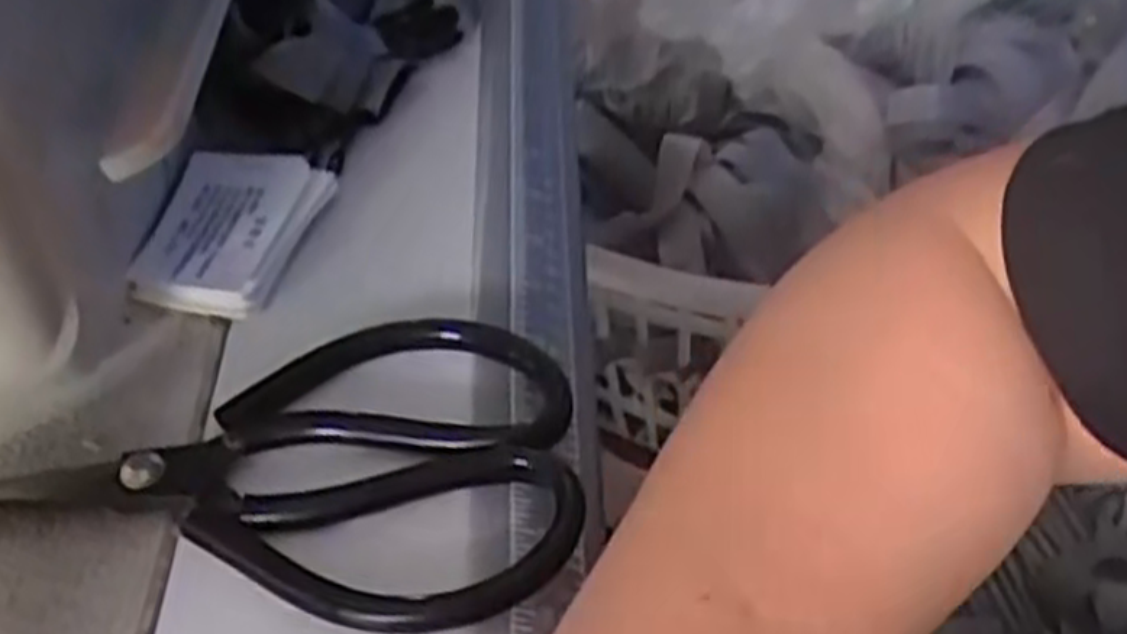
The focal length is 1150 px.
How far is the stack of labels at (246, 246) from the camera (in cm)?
40.1
